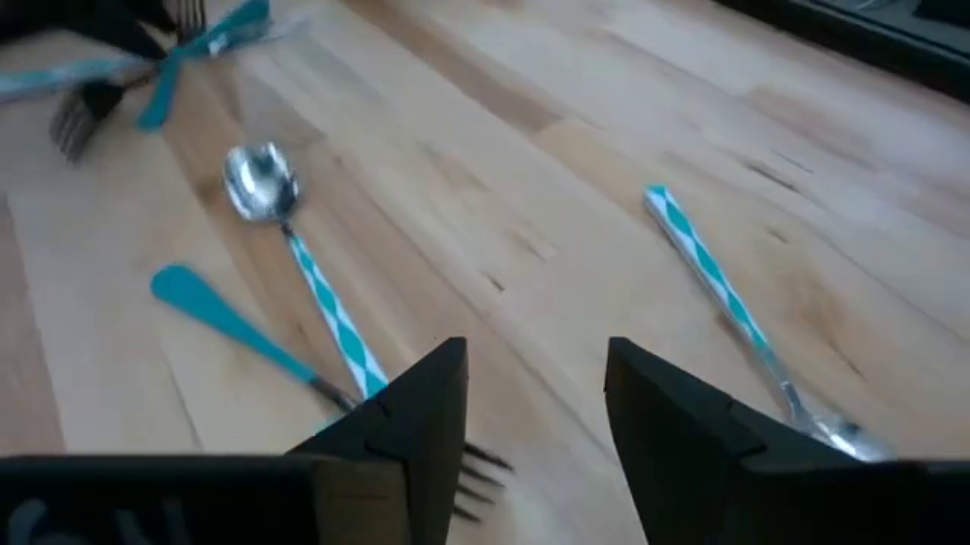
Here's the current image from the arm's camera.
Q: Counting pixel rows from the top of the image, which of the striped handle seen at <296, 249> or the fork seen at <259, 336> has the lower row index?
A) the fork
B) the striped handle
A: B) the striped handle
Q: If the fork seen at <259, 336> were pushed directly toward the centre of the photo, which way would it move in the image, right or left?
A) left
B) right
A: B) right
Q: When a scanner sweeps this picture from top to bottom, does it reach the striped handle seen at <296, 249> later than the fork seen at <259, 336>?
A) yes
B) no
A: B) no
